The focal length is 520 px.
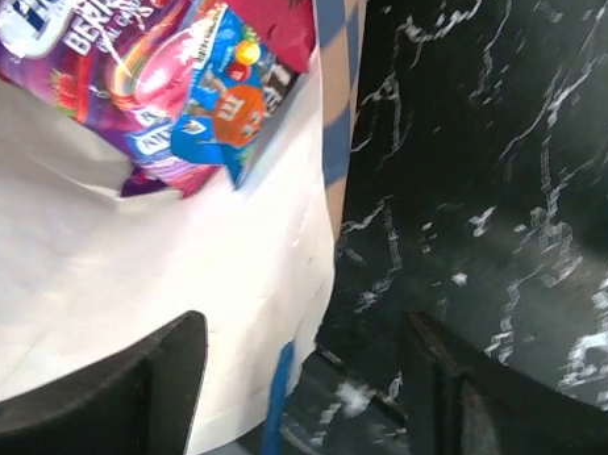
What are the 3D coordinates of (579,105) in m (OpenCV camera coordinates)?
(0.126, -0.056, 0.233)

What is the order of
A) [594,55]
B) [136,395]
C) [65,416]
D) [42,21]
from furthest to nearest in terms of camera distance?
[42,21]
[594,55]
[136,395]
[65,416]

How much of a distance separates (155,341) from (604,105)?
8.52 inches

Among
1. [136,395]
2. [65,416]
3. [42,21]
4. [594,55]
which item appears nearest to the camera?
[65,416]

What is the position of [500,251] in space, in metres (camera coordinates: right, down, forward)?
(0.102, 0.013, 0.264)

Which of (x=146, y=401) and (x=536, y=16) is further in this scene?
(x=536, y=16)

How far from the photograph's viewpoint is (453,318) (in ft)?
0.934

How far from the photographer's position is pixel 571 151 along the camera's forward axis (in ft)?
0.779

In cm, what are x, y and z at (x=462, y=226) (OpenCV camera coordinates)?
(8.5, 0.0, 27.5)

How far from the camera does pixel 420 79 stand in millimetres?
278

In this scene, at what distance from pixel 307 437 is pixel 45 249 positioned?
21.8 cm

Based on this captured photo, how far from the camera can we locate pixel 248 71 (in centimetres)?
24.9

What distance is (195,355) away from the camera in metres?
0.143

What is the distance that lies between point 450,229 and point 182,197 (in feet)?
0.518

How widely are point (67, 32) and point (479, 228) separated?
23.7 centimetres

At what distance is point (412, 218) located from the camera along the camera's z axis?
29.2 cm

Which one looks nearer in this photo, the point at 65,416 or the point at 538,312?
the point at 65,416

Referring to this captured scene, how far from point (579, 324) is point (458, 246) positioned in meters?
0.072

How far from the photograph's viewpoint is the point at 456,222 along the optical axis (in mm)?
277

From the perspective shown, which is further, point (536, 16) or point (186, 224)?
point (186, 224)

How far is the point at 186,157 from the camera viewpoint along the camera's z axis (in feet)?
0.812

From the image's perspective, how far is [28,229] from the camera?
0.331m

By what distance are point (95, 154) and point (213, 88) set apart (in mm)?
142
